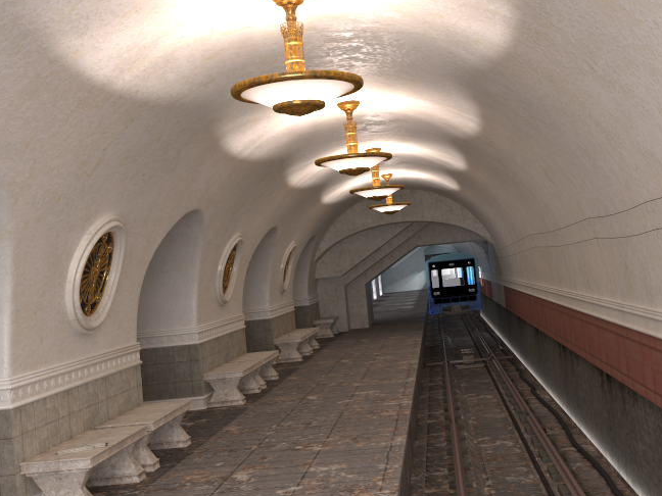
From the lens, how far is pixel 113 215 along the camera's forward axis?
9.37 m

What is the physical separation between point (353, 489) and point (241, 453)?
2446mm

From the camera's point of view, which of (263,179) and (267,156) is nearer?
(267,156)

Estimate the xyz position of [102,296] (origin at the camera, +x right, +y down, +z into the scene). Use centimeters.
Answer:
(-241, 51, 980)

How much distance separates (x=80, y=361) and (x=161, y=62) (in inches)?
131

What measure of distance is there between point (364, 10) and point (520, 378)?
14.9m

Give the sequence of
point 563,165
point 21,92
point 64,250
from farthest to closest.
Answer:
point 563,165 → point 64,250 → point 21,92

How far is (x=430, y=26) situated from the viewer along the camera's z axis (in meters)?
7.52

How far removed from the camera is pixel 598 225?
9.70 m

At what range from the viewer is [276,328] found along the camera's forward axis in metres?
20.3

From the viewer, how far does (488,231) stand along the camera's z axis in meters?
25.1

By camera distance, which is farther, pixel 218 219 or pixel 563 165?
pixel 218 219

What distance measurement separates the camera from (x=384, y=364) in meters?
17.2

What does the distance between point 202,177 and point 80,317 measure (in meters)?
3.06

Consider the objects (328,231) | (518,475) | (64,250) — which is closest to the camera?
(64,250)

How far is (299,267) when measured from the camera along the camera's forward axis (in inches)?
1007

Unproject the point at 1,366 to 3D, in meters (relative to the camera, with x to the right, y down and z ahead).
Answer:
(-2.74, 0.99, 7.79)

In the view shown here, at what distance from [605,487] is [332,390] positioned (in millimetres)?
4866

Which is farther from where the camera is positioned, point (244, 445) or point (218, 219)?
point (218, 219)

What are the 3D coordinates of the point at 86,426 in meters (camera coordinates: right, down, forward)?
(-2.43, 1.77, 9.30)

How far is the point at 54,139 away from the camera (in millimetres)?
7285

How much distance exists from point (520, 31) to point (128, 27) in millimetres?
2851

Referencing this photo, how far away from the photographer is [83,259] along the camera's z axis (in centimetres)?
889
